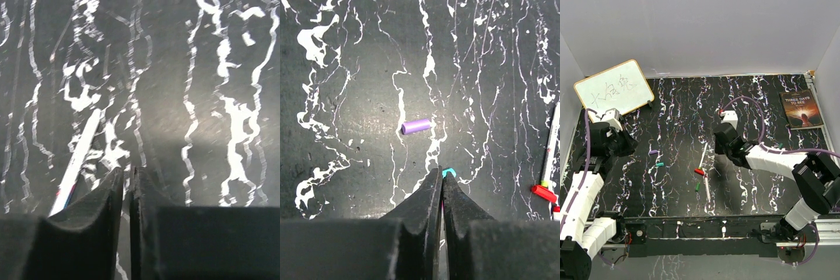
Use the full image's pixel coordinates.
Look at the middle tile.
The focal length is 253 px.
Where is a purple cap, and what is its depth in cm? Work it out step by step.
Location: (416, 126)
Endpoints: (400, 129), (431, 124)
Size in the image = sqrt((431 - 400)^2 + (129 - 124)^2) = 31 px
Physical size ≈ 3.5 cm
Depth = focal length * physical size / size in the image = 253 * 3.5 / 31 = 28.6 cm
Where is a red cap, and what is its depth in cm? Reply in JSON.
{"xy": [544, 192], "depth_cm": 35.8}
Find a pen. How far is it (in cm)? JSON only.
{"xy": [551, 146], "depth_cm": 36.9}
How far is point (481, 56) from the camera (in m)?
0.332
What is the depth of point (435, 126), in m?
0.302
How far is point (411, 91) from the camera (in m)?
0.291
